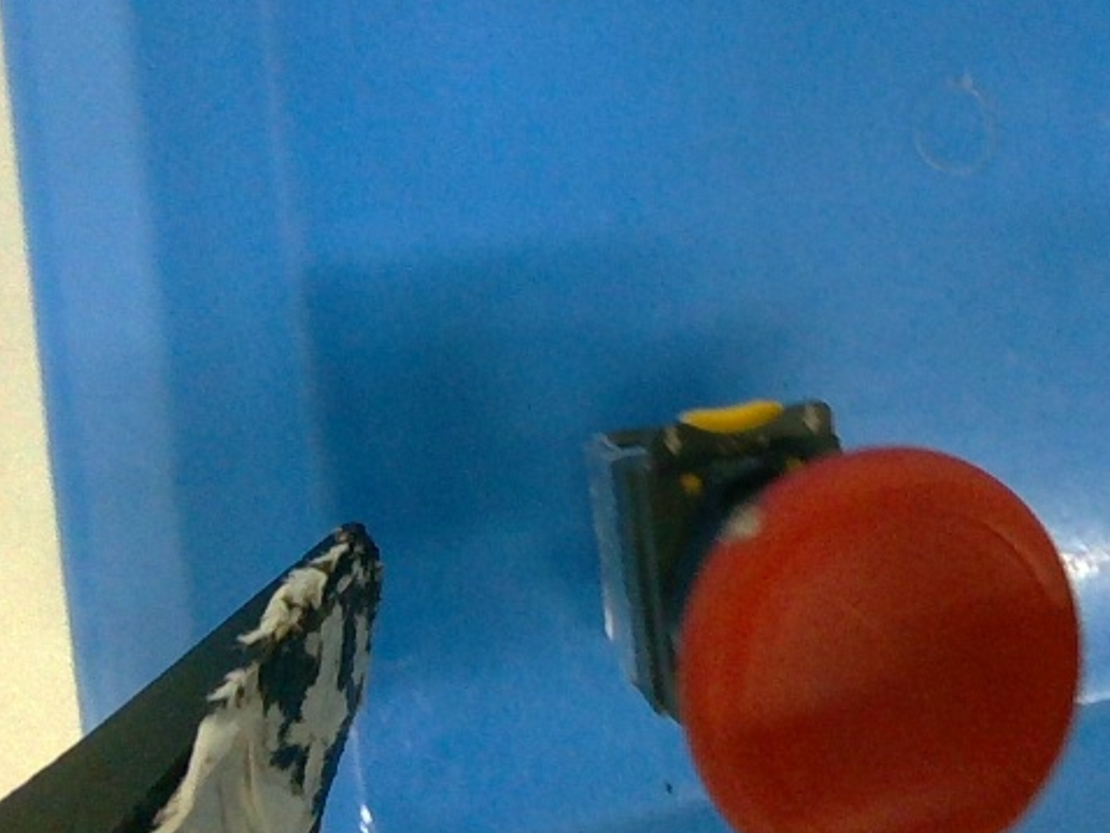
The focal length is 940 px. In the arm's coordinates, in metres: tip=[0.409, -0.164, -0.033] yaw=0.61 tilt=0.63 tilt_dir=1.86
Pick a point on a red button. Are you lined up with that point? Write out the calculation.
Red button: at (878, 687)
Spot straight below the gripper: (775, 558)
Error right in the image ≈ 0.002 m
Error up in the image ≈ -0.008 m
Image right, in the arm's axes = (cos(yaw), sin(yaw)) = (cos(0.61), sin(0.61)) = (0.820, 0.573)
Image up, in the arm's axes = (-sin(yaw), cos(yaw)) = (-0.573, 0.820)
Move = error right × image right + error up × image up = 0.002 × (0.820, 0.573) + (-0.008) × (-0.573, 0.820) = (0.006, -0.005) m
Goal = tip + move = (0.409, -0.164) + (0.006, -0.005) = (0.415, -0.169) m
Length of the move = √(0.006² + (-0.005)²) = 0.008 m
Lined up (within 0.02 m)? 0.008 < 0.02, so yes
